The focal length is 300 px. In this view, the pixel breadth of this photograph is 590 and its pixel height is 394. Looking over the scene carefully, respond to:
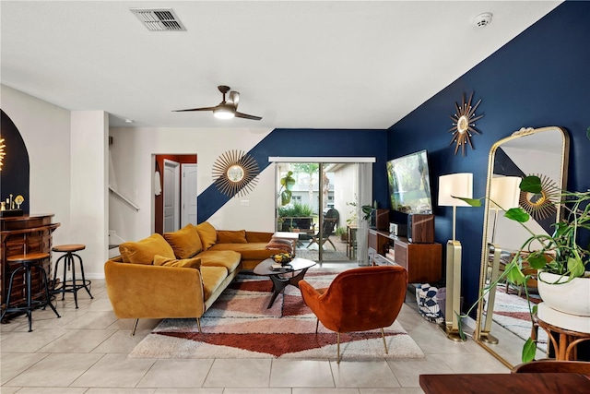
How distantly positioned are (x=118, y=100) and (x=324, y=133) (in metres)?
3.49

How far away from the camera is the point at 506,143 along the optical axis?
2508 millimetres

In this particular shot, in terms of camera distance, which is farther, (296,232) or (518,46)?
(296,232)

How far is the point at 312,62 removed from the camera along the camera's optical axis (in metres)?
2.91

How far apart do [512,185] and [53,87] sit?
16.4 feet

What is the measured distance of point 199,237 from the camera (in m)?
4.84

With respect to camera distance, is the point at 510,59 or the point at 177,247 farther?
the point at 177,247

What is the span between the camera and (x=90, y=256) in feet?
15.7

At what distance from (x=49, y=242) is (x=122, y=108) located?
2128 millimetres

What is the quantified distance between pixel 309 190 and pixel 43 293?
4.29 meters

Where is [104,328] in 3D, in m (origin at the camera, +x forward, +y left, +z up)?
(3.08, 1.96, -1.35)

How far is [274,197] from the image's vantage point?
5.88 metres

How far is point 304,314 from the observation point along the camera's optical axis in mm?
3438

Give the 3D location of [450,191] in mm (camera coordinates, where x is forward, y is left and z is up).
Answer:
(2941, -1530, 54)

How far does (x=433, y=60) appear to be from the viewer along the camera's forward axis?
285 centimetres

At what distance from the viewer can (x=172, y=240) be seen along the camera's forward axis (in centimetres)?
400

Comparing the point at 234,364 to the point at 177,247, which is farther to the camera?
the point at 177,247

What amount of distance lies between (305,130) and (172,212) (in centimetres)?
395

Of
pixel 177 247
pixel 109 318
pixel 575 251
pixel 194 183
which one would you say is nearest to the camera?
pixel 575 251

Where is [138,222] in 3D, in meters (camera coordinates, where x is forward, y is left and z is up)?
(5.76, 3.01, -0.50)

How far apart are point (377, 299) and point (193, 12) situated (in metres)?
2.55

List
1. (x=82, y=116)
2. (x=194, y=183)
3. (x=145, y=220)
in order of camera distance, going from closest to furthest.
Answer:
(x=82, y=116)
(x=145, y=220)
(x=194, y=183)

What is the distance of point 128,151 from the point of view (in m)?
5.80
